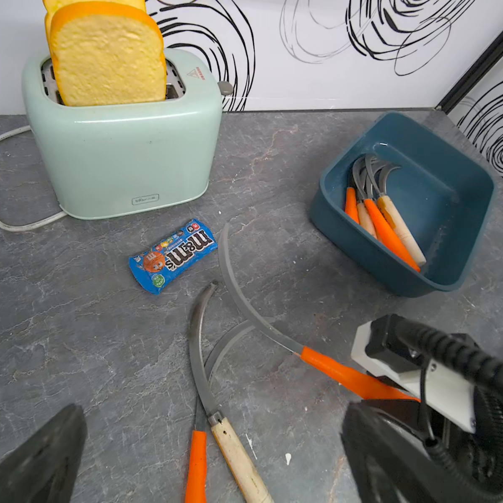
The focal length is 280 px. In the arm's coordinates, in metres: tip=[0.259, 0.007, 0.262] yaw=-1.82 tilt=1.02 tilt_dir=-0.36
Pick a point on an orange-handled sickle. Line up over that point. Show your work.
Orange-handled sickle: pixel (197, 465)
Spot straight below the gripper: (171, 426)
Offset right in the image ≈ 0.028 m
Offset up in the image ≈ -0.033 m
Image right, in the arm's axes = (cos(yaw), sin(yaw)) = (cos(-1.82), sin(-1.82)) = (-0.247, -0.969)
Image up, in the arm's axes = (-sin(yaw), cos(yaw)) = (0.969, -0.247)
Move = offset right · image right + offset up · image up = 0.028 · (-0.247, -0.969) + (-0.033) · (0.969, -0.247) = (-0.039, -0.019) m
Goal = tip + move = (0.259, 0.007) + (-0.039, -0.019) = (0.220, -0.012) m
Length of the move = √((-0.039)² + (-0.019)²) = 0.043 m
Already lined up (within 0.02 m)? 0.043 ≥ 0.02, so no
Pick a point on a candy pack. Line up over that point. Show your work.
Candy pack: pixel (180, 250)
Spot straight below the gripper: (171, 426)
Offset right in the image ≈ -0.002 m
Offset up in the image ≈ 0.204 m
Image right, in the arm's axes = (cos(yaw), sin(yaw)) = (cos(-1.82), sin(-1.82)) = (-0.247, -0.969)
Image up, in the arm's axes = (-sin(yaw), cos(yaw)) = (0.969, -0.247)
Move = offset right · image right + offset up · image up = -0.002 · (-0.247, -0.969) + 0.204 · (0.969, -0.247) = (0.198, -0.048) m
Goal = tip + move = (0.259, 0.007) + (0.198, -0.048) = (0.457, -0.041) m
Length of the move = √(0.198² + (-0.048)²) = 0.204 m
Already lined up (within 0.02 m)? 0.204 ≥ 0.02, so no
